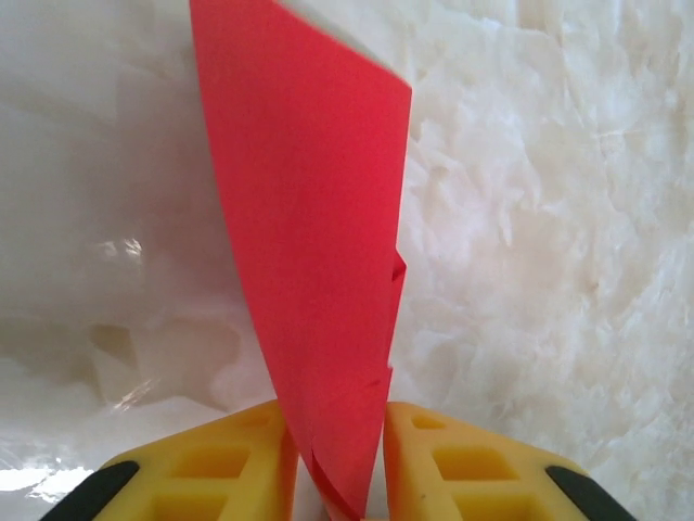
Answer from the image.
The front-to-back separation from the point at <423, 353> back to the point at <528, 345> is 0.039 m.
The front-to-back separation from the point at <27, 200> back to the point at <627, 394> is 0.181 m.
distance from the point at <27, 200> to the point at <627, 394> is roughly 0.332 m
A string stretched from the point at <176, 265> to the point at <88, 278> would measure 0.021 m.
